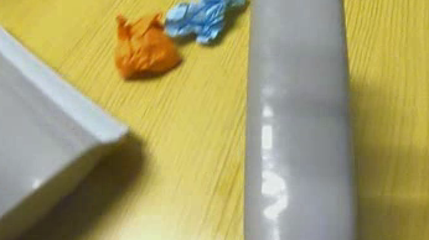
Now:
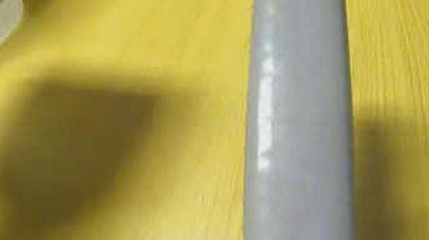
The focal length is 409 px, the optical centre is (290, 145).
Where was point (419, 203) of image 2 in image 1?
hidden
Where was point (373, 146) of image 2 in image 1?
hidden
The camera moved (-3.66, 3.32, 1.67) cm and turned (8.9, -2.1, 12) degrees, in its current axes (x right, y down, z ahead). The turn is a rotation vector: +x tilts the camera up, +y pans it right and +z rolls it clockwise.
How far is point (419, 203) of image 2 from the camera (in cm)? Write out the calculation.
Same point in image 1: hidden, so can't triangulate
Depth by eye ≈ 20.3 cm
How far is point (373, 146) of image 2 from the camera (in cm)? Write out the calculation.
Same point in image 1: hidden, so can't triangulate
Depth by eye ≈ 22.7 cm
